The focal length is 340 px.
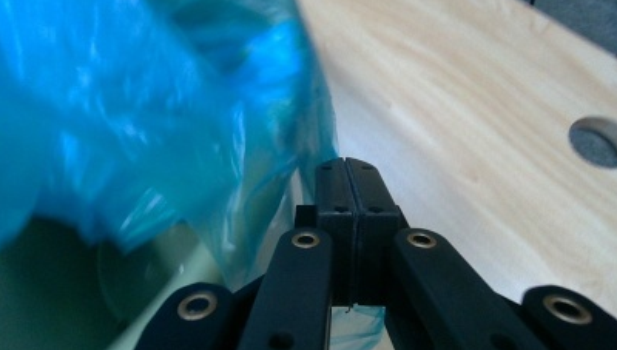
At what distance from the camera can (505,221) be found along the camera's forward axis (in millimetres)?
256

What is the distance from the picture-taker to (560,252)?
0.244 m

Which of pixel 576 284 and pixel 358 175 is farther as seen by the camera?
pixel 576 284

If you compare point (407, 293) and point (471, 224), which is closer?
point (407, 293)

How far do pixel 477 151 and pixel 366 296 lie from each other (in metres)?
0.241

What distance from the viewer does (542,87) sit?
0.300 m

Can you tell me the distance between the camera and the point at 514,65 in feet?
1.024

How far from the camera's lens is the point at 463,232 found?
0.839 ft

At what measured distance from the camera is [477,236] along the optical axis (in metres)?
0.253

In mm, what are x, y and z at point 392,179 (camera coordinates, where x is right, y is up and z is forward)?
(70, -4, 278)

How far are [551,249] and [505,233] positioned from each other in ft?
0.106

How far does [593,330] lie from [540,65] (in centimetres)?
33.5

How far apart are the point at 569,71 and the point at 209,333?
37.8 centimetres

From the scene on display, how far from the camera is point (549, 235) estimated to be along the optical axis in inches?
9.79

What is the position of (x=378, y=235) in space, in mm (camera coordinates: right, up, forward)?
(17, -14, 80)

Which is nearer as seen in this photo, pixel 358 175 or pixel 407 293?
pixel 407 293

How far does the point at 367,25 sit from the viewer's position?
0.350 metres
